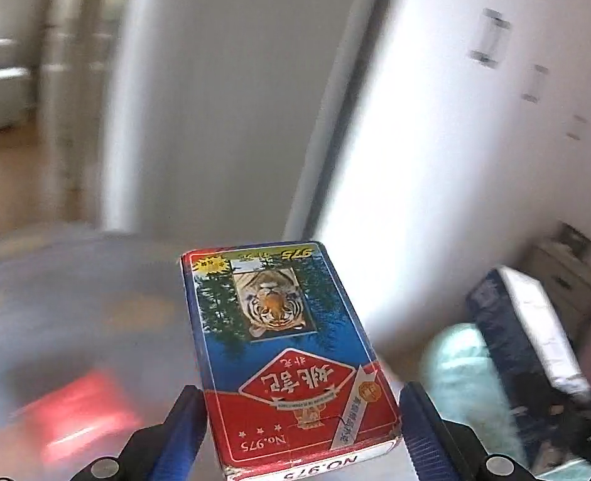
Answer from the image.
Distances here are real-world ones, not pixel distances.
distance point (574, 325) to point (573, 165)	90 centimeters
point (51, 53) camera distance	218 centimeters
farther target (point (300, 312), point (382, 72))	point (382, 72)
point (573, 165) distance to camera	177 centimeters
farther item, point (75, 275) vs point (588, 176)	point (588, 176)
